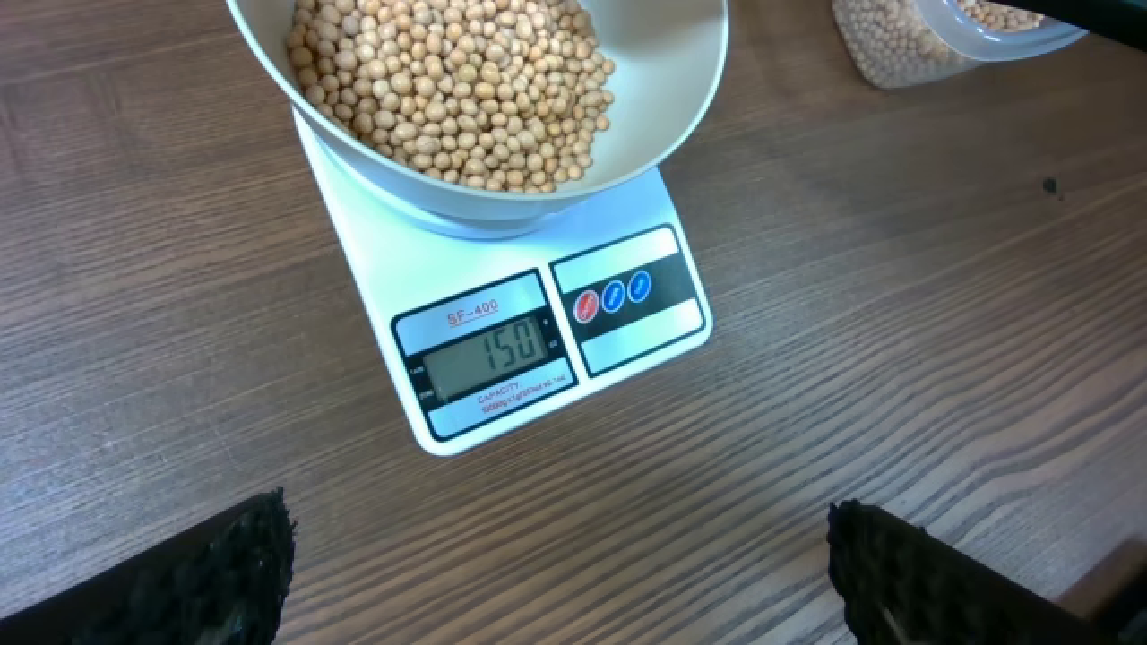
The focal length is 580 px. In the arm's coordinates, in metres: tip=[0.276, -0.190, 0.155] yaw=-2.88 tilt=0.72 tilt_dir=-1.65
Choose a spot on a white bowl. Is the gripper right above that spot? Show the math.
White bowl: at (664, 36)
Going straight down, the gripper lands at: (464, 480)
Error right in the picture: about 0.065 m
Error up in the picture: about 0.180 m
Picture right, in the arm's axes = (cos(yaw), sin(yaw)) = (cos(-2.88), sin(-2.88)) = (-0.966, -0.259)
Picture up, in the arm's axes = (-sin(yaw), cos(yaw)) = (0.259, -0.966)
Move = error right * picture right + error up * picture up = 0.065 * (-0.966, -0.259) + 0.180 * (0.259, -0.966) = (-0.016, -0.191) m
Target = tip + move = (0.276, -0.190) + (-0.016, -0.191) = (0.260, -0.381) m
Distance to move = sqrt((-0.016)^2 + (-0.191)^2) = 0.192 m
Lined up (within 0.02 m)? 0.192 >= 0.02, so no
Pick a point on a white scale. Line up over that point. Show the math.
White scale: at (524, 314)
Going straight down, the gripper lands at: (464, 480)
Error right in the picture: about 0.021 m
Error up in the picture: about 0.071 m
Picture right, in the arm's axes = (cos(yaw), sin(yaw)) = (cos(-2.88), sin(-2.88)) = (-0.966, -0.259)
Picture up, in the arm's axes = (-sin(yaw), cos(yaw)) = (0.259, -0.966)
Move = error right * picture right + error up * picture up = 0.021 * (-0.966, -0.259) + 0.071 * (0.259, -0.966) = (-0.002, -0.074) m
Target = tip + move = (0.276, -0.190) + (-0.002, -0.074) = (0.274, -0.264) m
Distance to move = sqrt((-0.002)^2 + (-0.074)^2) = 0.074 m
Lined up before moving (within 0.02 m)? 0.074 >= 0.02, so no
